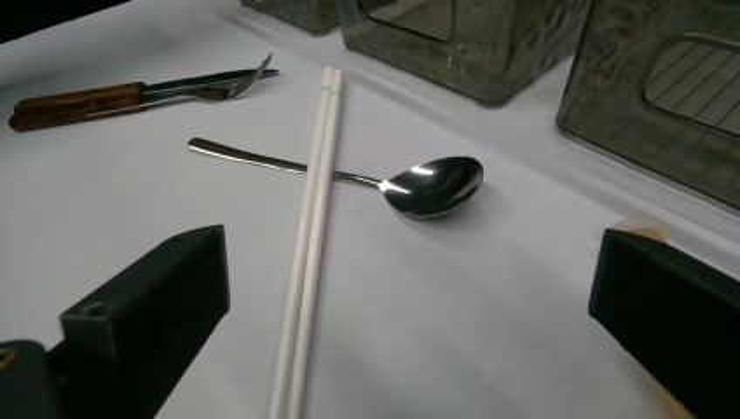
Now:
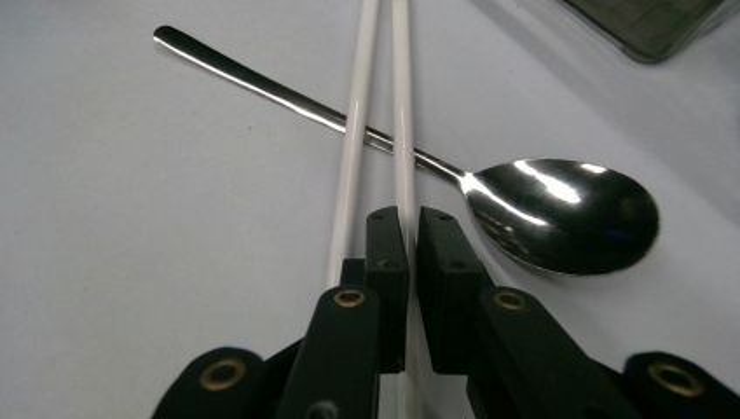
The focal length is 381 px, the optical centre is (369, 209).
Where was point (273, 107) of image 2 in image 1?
[263, 170]
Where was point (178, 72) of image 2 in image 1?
[204, 161]
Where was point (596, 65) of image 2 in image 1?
[462, 113]
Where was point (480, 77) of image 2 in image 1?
[390, 132]
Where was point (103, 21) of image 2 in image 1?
[157, 144]
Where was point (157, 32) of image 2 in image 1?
[191, 142]
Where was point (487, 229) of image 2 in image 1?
[396, 207]
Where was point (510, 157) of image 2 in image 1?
[409, 167]
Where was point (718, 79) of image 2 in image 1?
[537, 108]
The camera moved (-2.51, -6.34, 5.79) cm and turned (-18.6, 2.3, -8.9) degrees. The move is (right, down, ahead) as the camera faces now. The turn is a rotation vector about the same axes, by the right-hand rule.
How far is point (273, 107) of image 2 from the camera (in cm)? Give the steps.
Match in image 1: (263, 170)
Lens distortion: small
Corrected for the turn = (263, 170) rotated by (18.6, -2.3, 8.9) degrees = (253, 15)
Disparity in y = 15 - 107 = -92 px
Pixels from centre = 15 - 209 = -194 px
Depth = (focal length * move down - pixels from centre * move ahead) / disparity = (381 * (-6.34) - (-194) * 5.79) / (-92) = (-2415.54 - (-1123.26)) / (-92) = -1292.28 / (-92) = 14.0 cm
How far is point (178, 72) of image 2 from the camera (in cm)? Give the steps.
Match in image 1: (204, 161)
Lens distortion: small
Corrected for the turn = (204, 161) rotated by (18.6, -2.3, 8.9) degrees = (186, -8)
Disparity in y = -8 - 72 = -80 px
Pixels from centre = -8 - 209 = -217 px
Depth = (focal length * move down - pixels from centre * move ahead) / disparity = (381 * (-6.34) - (-217) * 5.79) / (-80) = (-2415.54 - (-1256.43)) / (-80) = -1159.11 / (-80) = 14.5 cm
